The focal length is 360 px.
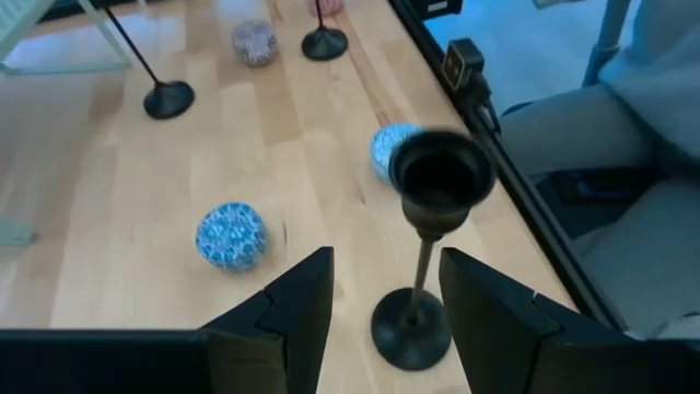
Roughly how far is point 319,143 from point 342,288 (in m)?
0.182

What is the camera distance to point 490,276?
0.084 metres

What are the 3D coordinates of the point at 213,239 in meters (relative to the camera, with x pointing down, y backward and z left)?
(0.036, -0.333, 0.131)

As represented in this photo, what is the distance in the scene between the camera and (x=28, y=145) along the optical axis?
1.553ft

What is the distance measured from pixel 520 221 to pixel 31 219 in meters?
0.550

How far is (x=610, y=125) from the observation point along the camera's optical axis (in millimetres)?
673

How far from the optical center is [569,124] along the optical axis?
0.697m

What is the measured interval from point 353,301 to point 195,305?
15.4 centimetres

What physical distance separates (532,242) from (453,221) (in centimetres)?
27.8

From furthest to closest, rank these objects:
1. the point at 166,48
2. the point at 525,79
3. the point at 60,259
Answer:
the point at 525,79, the point at 166,48, the point at 60,259

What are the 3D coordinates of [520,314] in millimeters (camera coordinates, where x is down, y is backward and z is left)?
(21, -65, -31)

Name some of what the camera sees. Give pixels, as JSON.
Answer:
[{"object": "short candle stick holder", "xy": [430, 246]}]

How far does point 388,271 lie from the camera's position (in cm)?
34.4

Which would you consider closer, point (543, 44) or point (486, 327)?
point (486, 327)

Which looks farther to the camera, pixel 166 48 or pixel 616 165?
pixel 616 165

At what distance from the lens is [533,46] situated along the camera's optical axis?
158.3cm

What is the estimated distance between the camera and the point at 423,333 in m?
0.301

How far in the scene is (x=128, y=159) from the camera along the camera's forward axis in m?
0.445
